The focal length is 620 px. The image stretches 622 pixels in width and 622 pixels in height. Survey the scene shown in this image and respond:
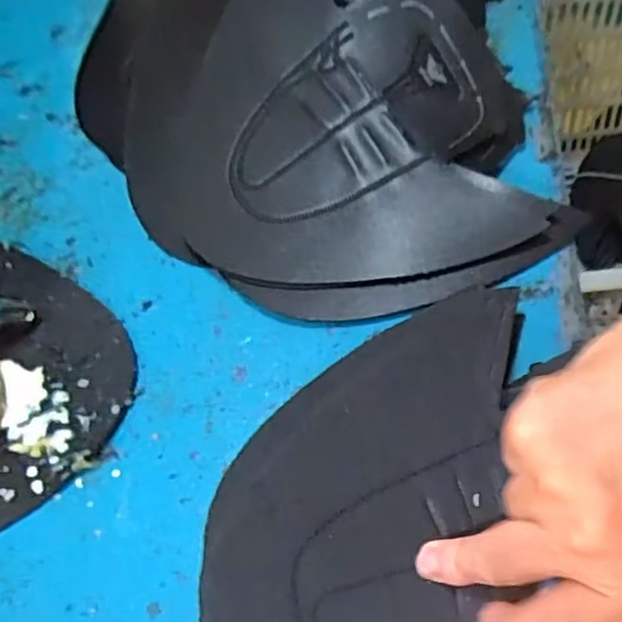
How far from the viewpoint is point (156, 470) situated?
1.018 feet

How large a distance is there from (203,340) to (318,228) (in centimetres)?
8.2

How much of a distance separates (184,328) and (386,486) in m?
0.15

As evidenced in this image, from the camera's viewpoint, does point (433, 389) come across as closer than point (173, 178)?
Yes

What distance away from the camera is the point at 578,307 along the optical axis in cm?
30.8

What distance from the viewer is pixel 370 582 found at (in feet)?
0.74

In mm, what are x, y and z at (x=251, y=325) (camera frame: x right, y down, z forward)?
(-26, 11, 341)

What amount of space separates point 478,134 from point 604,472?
0.25m

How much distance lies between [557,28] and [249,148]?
0.54m

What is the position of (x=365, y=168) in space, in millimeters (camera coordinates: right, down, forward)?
(33, -71, 350)

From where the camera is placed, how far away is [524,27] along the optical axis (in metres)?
0.43

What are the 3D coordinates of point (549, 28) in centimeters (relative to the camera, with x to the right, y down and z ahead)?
(28.3, -32.2, 74.6)

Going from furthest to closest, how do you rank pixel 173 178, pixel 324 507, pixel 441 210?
pixel 173 178 → pixel 441 210 → pixel 324 507

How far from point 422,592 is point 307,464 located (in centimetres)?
7.1

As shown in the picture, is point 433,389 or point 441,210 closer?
point 433,389

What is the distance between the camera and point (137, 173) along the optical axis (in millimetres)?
411

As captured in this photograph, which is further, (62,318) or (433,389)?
(62,318)

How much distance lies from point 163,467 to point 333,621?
122mm

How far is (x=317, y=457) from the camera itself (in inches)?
10.15

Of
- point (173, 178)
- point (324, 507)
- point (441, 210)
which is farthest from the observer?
point (173, 178)

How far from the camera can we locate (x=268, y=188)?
36.2 cm

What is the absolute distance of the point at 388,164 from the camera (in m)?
0.35

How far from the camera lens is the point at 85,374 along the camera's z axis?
0.34 metres
